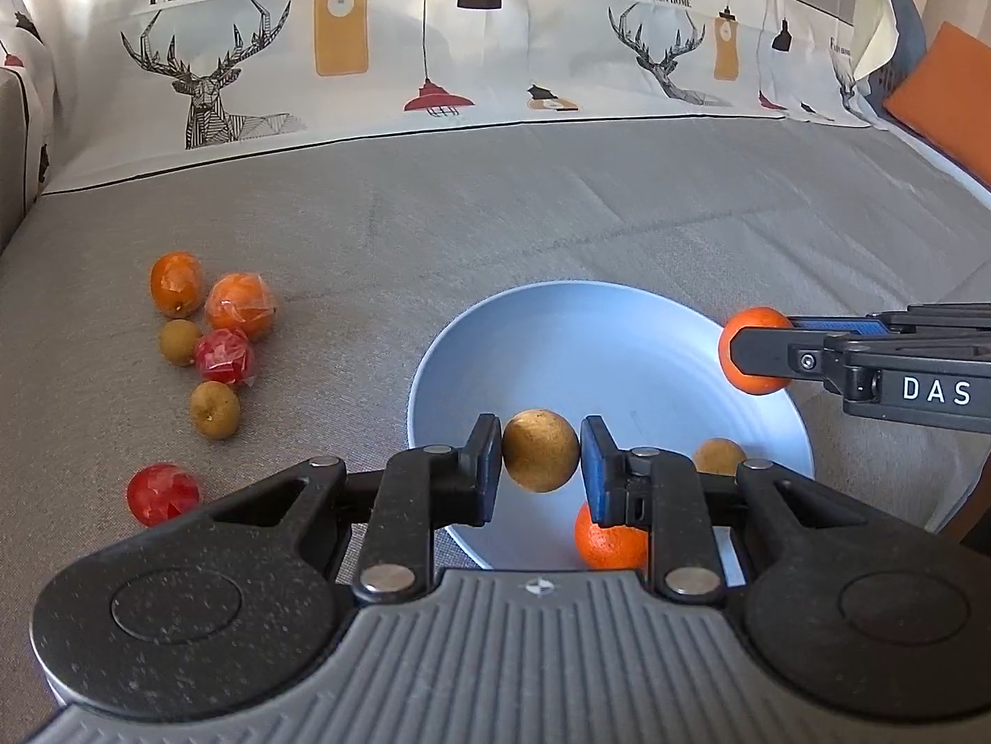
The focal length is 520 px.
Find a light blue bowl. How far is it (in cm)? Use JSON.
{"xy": [571, 348], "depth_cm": 28.9}
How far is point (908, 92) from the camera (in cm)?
111.1
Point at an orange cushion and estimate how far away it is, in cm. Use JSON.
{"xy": [966, 99], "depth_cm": 98.6}
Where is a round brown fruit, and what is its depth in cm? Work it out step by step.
Position in the image: (540, 442)
Edge pixels: (541, 410), (541, 492)
Span in pixels = 492 - 410 = 82 px
Real span ≈ 2.3 cm
Distance = focal length · real span / span in pixels = 520 · 2.3 / 82 = 14.6 cm
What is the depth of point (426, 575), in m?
0.060
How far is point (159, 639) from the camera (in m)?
0.039
